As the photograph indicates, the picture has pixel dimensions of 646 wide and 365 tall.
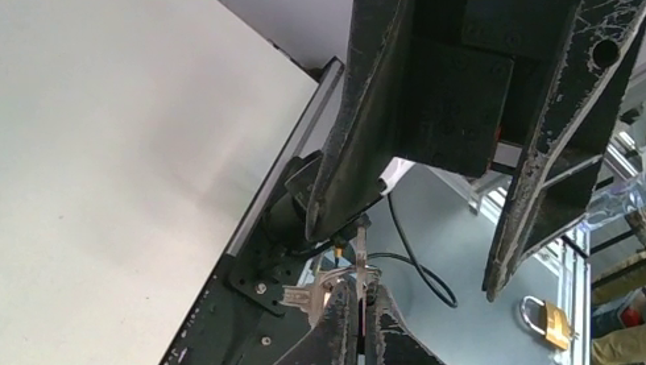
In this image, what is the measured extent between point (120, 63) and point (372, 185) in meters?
0.503

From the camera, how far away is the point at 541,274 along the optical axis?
0.898m

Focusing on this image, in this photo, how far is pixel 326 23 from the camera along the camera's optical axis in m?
0.814

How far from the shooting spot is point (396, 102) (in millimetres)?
210

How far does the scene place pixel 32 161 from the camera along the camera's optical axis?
20.79 inches

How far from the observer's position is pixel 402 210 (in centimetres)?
77.7

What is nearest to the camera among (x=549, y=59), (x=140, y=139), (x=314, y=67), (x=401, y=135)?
(x=549, y=59)

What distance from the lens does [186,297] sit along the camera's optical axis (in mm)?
546

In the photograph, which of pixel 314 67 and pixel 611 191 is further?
pixel 611 191

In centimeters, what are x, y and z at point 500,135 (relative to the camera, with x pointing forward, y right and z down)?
(21.6, 6.9, -1.8)

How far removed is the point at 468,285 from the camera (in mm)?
783

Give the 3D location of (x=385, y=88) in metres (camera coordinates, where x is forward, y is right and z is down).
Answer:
(0.191, 0.021, -0.031)

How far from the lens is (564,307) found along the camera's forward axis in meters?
0.889

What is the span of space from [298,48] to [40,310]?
0.526m

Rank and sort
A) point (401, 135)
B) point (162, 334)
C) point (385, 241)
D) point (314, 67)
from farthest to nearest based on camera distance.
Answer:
point (314, 67) > point (385, 241) > point (162, 334) > point (401, 135)

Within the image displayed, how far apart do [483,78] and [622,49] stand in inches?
2.06

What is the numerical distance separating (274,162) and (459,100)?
48.7 cm

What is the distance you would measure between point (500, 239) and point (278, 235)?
459 millimetres

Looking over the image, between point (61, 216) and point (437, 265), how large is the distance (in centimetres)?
46.5

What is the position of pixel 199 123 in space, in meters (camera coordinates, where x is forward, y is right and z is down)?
(0.655, -0.136, -0.065)

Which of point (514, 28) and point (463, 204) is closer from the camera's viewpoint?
point (514, 28)

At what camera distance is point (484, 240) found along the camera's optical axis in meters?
0.851

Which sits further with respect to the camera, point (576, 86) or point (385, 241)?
point (385, 241)
